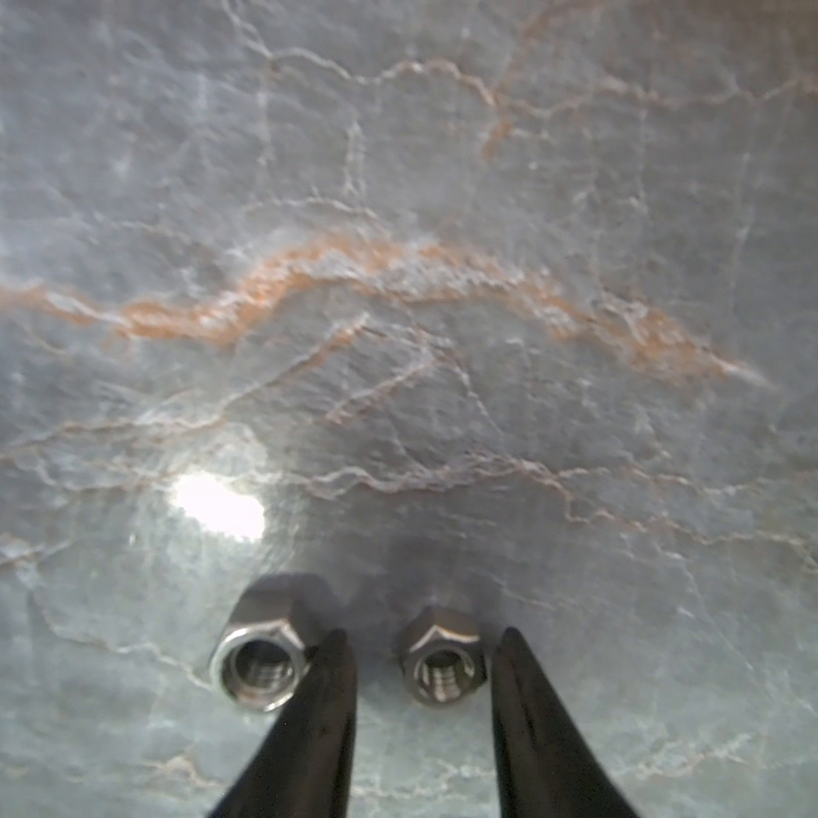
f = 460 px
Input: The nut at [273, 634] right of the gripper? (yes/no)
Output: No.
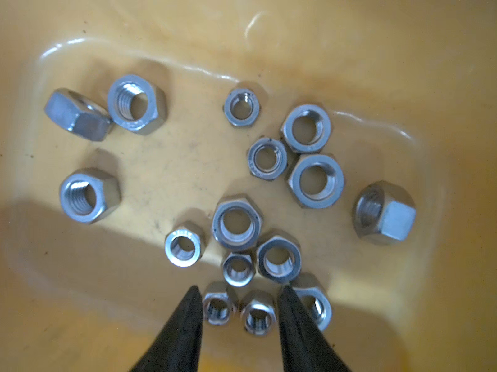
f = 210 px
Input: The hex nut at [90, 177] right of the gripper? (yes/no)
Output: No.
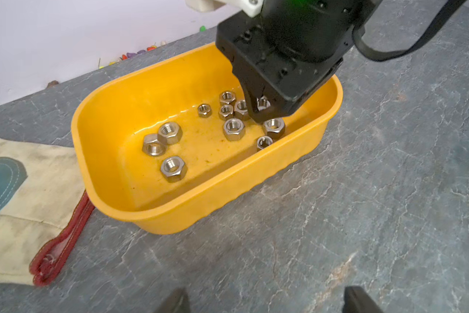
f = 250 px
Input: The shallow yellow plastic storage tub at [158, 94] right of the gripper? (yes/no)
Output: No.
